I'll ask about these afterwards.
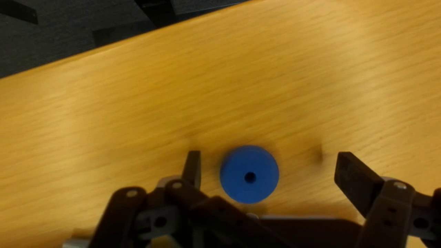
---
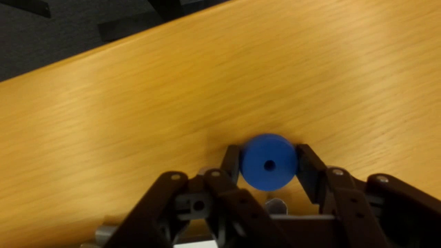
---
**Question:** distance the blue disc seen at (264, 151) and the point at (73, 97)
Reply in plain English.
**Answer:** About 5 inches.

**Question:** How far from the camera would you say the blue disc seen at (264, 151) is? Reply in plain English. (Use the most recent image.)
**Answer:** I'd say 6 inches.

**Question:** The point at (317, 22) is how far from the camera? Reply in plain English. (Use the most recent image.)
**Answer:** Approximately 6 inches.

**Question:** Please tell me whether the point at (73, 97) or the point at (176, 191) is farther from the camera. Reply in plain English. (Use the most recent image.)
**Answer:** The point at (73, 97), it's more distant.

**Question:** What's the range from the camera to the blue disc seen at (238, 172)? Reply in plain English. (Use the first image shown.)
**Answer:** Maybe 6 inches.

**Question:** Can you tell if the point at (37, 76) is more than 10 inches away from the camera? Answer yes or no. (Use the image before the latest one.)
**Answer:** No.

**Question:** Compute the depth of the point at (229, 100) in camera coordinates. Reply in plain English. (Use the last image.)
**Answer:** Close to 6 inches.

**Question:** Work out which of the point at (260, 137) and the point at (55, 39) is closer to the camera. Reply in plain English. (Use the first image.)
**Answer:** Pretty sure it's the point at (260, 137).

